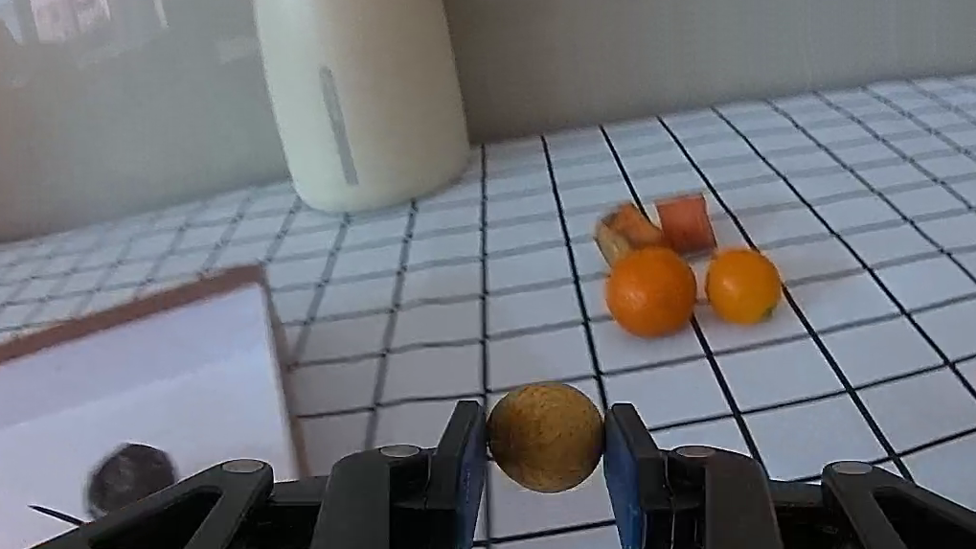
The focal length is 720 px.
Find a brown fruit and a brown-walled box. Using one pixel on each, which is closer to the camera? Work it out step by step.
Brown fruit: at (545, 438), depth ≈ 14.2 cm
Brown-walled box: at (21, 354), depth ≈ 29.0 cm
Compare the depths: 14.2 < 29.0
Closer: brown fruit
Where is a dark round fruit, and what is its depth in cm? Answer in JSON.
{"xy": [131, 474], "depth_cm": 22.7}
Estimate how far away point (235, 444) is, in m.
0.28
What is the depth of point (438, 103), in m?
0.48
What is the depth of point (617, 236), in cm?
34.7
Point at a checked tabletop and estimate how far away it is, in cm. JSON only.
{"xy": [912, 201], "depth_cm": 38.9}
